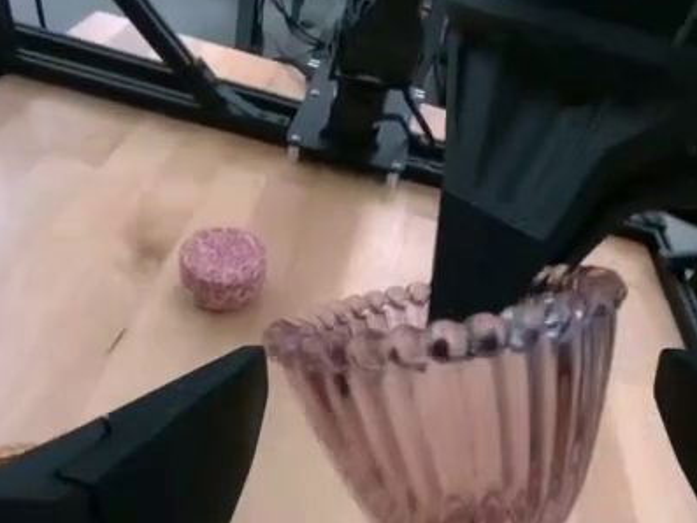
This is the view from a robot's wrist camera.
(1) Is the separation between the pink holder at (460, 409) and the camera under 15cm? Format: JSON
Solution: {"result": true}
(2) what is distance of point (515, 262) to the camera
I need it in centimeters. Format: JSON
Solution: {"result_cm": 12.3}
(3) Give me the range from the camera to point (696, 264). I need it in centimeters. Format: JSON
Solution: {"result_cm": 56.4}
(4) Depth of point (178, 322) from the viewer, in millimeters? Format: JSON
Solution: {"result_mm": 429}
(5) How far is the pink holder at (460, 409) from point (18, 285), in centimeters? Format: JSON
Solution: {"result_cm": 42.3}
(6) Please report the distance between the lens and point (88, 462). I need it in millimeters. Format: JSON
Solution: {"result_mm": 66}
